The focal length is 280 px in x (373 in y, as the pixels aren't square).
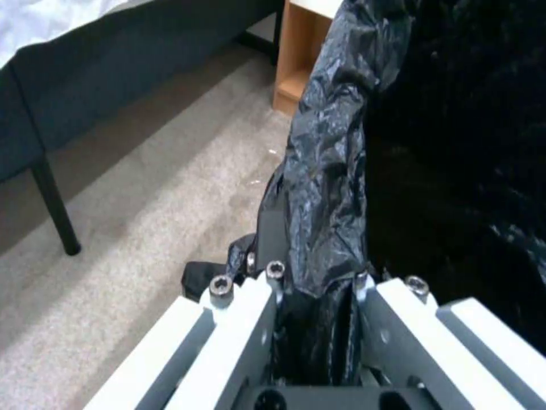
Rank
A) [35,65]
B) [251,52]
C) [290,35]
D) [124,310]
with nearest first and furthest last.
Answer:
1. [35,65]
2. [124,310]
3. [290,35]
4. [251,52]

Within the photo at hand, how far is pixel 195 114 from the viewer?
915 mm

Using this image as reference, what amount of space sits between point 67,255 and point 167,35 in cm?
39.8

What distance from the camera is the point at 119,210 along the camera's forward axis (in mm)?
647

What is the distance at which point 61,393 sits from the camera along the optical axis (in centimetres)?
42.9

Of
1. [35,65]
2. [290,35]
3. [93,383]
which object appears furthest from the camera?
[290,35]

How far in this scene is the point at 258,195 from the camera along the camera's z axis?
29.34 inches

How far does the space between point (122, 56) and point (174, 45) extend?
5.45 inches

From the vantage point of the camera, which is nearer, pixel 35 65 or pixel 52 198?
pixel 35 65

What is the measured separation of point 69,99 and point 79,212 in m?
0.26

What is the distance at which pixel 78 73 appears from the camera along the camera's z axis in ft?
1.45

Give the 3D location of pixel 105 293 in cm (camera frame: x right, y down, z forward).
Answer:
(-32.2, 13.0, 53.0)

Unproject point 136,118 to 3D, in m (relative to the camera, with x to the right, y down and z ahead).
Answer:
(-0.421, -0.197, 0.857)

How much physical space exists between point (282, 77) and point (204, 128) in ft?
1.01

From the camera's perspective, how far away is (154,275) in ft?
1.85

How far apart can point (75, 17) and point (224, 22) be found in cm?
44.9

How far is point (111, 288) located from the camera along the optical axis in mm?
536

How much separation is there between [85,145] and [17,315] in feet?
1.26

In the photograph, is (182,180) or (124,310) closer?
(124,310)

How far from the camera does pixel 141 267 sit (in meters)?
0.57

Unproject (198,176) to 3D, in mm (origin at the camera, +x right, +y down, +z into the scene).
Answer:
(-201, -54, 750)

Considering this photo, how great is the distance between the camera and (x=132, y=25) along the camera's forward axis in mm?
502

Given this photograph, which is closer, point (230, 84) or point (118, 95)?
point (118, 95)
